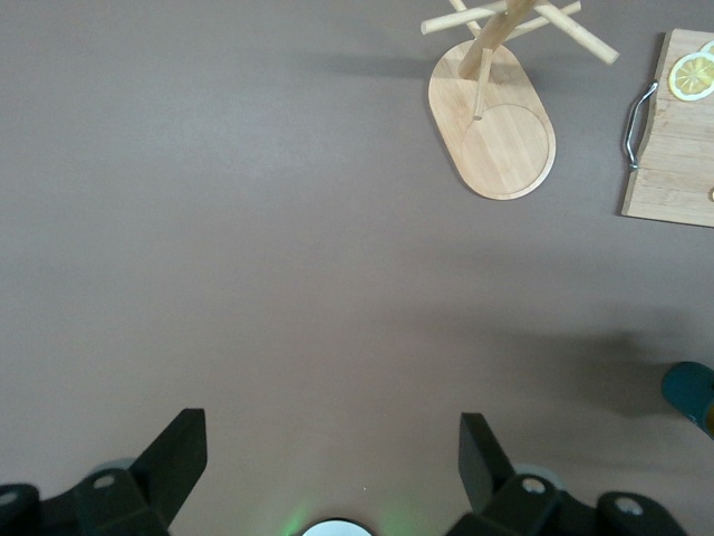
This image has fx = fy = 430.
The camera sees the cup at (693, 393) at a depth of 59.7 cm.
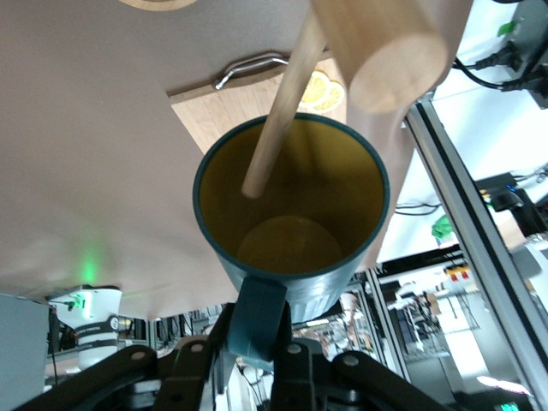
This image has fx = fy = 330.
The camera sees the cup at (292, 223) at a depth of 21.9 cm.
